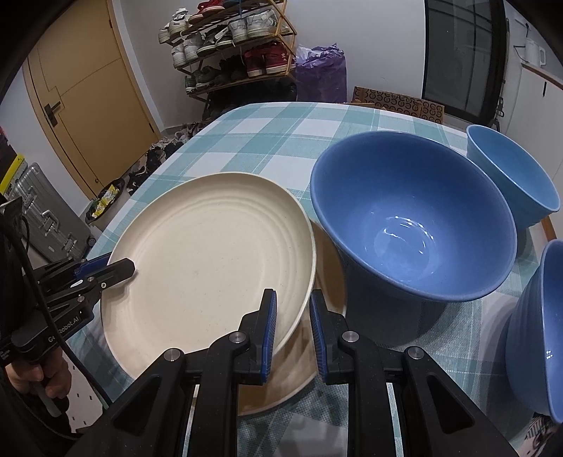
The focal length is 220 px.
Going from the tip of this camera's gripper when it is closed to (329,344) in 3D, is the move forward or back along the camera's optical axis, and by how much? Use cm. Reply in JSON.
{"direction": "back", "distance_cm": 5.4}

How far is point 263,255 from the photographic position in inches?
6.61

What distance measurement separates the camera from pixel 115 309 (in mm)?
141

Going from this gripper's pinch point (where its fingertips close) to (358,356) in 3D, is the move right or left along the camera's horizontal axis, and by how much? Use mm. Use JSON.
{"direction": "right", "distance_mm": 22}

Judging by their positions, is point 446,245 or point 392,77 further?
point 392,77

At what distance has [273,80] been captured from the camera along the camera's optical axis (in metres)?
0.973

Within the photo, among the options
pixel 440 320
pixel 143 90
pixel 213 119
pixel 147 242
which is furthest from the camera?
pixel 143 90

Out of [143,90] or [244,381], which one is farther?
[143,90]

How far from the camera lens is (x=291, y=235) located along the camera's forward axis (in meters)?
0.164

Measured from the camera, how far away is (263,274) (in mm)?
159

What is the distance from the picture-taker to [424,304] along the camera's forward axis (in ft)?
0.530

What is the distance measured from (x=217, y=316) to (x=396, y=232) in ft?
0.580

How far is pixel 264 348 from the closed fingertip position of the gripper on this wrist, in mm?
57

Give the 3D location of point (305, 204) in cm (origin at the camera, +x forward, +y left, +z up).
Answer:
(25.0, -1.6, 4.6)

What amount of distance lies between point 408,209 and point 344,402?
19.0 centimetres

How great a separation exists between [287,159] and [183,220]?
0.607 feet

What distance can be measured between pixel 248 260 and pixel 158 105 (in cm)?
220.7

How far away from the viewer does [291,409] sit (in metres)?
0.130

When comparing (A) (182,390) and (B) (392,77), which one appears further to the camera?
(B) (392,77)

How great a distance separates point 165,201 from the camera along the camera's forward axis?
195mm

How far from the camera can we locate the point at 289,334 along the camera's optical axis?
113mm

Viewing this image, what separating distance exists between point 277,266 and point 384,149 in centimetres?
14.9

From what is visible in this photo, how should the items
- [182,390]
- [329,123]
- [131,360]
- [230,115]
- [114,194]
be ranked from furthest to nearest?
[114,194]
[230,115]
[329,123]
[131,360]
[182,390]

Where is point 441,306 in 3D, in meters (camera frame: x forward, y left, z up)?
(0.157, -0.138, -0.058)

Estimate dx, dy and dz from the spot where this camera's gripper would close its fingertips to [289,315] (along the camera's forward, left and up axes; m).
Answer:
(0.001, 0.003, -0.009)

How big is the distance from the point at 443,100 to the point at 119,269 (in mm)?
2046

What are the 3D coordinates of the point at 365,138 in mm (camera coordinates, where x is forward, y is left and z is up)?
(176, -69, 97)
